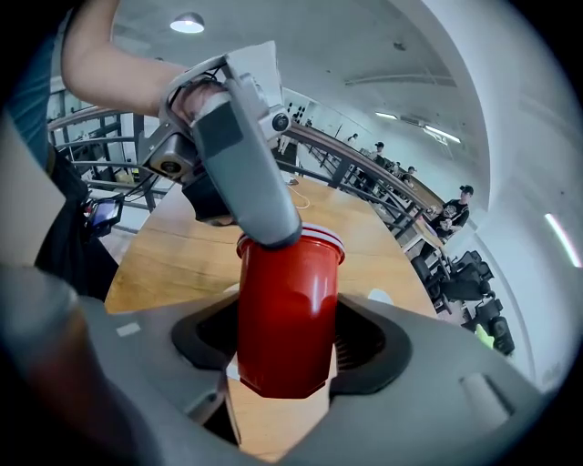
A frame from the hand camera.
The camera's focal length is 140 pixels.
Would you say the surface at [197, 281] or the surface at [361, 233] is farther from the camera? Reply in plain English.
Farther: the surface at [361, 233]
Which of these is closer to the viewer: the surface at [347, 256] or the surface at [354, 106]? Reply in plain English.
The surface at [347, 256] is nearer.
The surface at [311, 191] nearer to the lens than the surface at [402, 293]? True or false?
False
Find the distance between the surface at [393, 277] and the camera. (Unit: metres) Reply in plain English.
Roughly 0.417 meters from the viewpoint.
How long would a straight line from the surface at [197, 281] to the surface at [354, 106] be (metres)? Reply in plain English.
They're about 7.196 meters apart.
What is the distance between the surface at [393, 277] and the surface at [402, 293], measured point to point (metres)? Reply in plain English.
0.066 meters
